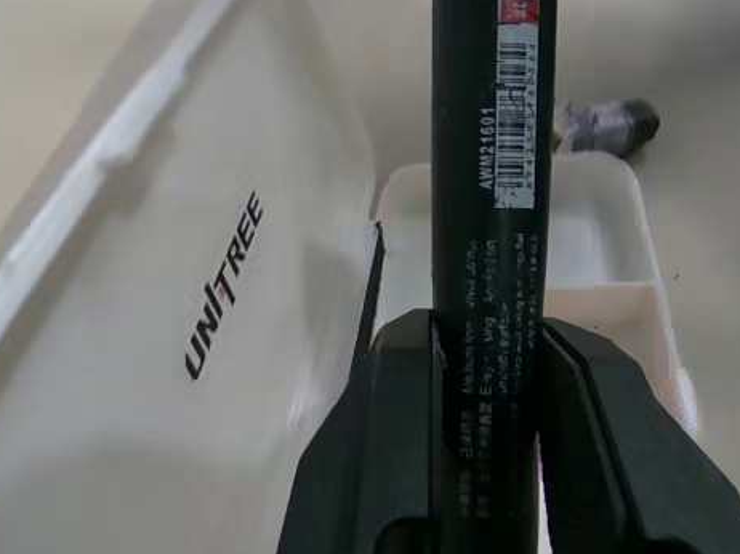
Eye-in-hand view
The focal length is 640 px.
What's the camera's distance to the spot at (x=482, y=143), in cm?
8 cm.
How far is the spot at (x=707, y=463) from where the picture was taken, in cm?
6 cm.
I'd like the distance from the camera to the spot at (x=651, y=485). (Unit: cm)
6 cm.
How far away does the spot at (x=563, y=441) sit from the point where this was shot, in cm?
8 cm.
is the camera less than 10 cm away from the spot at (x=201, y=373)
No.
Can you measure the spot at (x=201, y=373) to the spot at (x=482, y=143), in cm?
9 cm.
